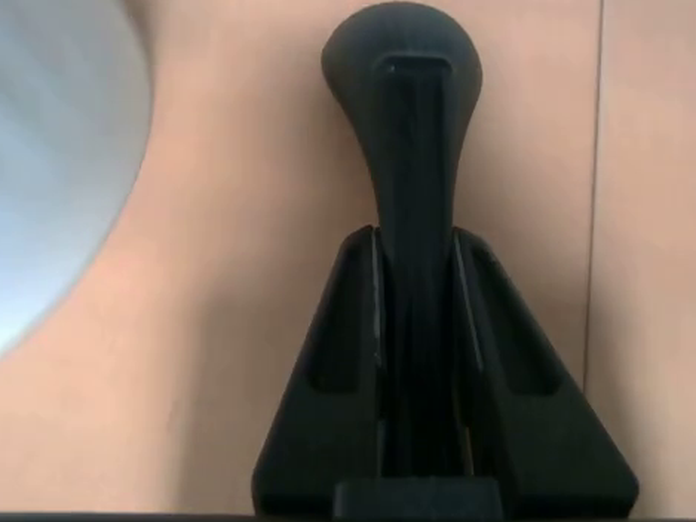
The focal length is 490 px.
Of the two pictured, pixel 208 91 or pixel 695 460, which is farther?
pixel 208 91

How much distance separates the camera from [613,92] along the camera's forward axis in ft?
0.552

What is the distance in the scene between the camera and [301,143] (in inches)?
6.38

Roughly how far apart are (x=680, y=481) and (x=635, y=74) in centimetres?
13.8

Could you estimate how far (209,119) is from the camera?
16.6cm

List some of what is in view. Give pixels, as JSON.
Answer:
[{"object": "handle", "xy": [402, 83]}]

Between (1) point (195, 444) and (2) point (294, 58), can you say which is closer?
(1) point (195, 444)

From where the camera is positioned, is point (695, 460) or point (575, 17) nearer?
point (695, 460)

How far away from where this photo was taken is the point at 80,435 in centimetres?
12.9

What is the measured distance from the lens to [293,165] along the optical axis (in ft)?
0.522

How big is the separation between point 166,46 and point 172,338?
0.107 metres

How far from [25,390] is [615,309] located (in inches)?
6.51

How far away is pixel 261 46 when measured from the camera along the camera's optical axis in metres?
0.177

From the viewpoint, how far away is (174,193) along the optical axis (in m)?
0.157

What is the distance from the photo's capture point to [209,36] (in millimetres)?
178

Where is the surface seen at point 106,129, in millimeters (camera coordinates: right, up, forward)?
(-71, 39, 146)

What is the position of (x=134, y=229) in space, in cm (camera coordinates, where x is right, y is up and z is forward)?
(-6.5, 1.0, 15.2)

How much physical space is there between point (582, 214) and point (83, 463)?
0.158 meters
